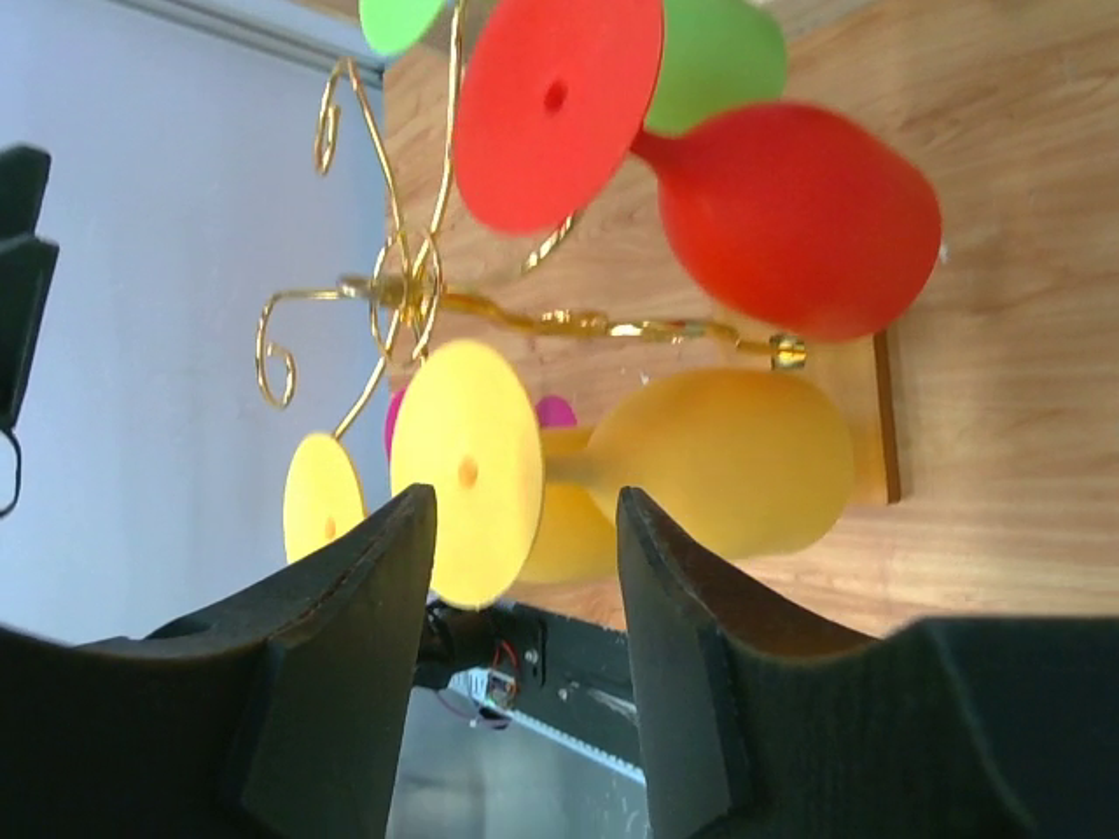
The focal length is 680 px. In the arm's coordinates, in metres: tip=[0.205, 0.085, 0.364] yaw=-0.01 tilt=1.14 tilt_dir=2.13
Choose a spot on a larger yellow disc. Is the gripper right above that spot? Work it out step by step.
Larger yellow disc: at (467, 432)
Going straight down, the gripper lands at: (1024, 453)
Offset right in the picture ~ -0.047 m
Offset up in the picture ~ 0.015 m
Picture right, in the arm's axes = (cos(yaw), sin(yaw)) = (cos(-0.01), sin(-0.01)) = (1.000, -0.010)
Picture up, in the arm's axes = (-sin(yaw), cos(yaw)) = (0.010, 1.000)
Move = offset right * picture right + offset up * picture up = -0.047 * (1.000, -0.010) + 0.015 * (0.010, 1.000) = (-0.047, 0.015) m
New position = tip + move = (0.205, 0.085) + (-0.047, 0.015) = (0.158, 0.100) m
Length of the move = sqrt((-0.047)**2 + 0.015**2) = 0.049 m
Lined up (within 0.02 m)? 0.049 >= 0.02, so no
